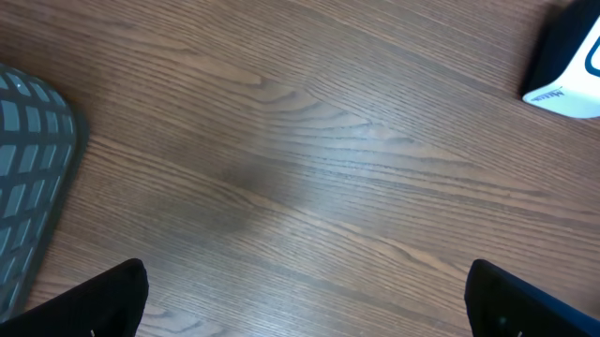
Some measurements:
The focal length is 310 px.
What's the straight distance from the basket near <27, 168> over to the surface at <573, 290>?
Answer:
23.5 in
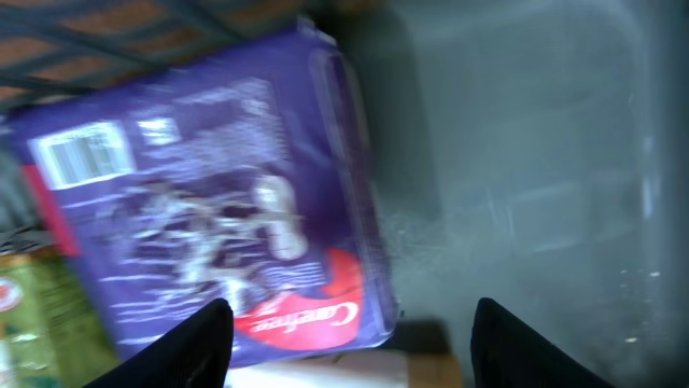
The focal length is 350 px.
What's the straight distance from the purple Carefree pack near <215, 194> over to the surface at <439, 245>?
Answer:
4.6 in
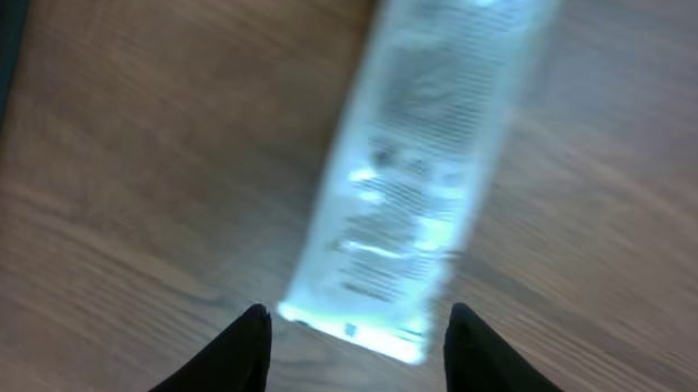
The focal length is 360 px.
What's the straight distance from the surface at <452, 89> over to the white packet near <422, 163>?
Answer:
1.1 in
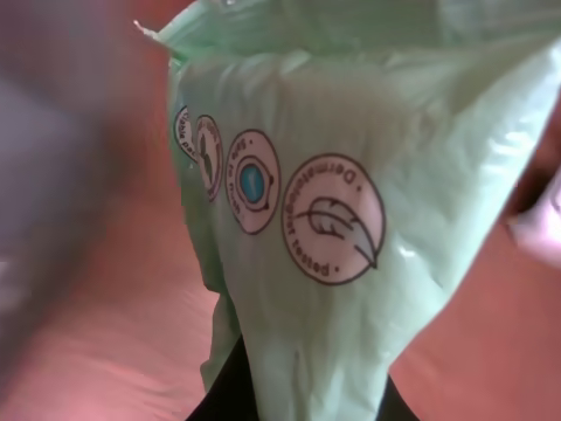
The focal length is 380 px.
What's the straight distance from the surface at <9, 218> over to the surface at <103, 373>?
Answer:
7.4 in
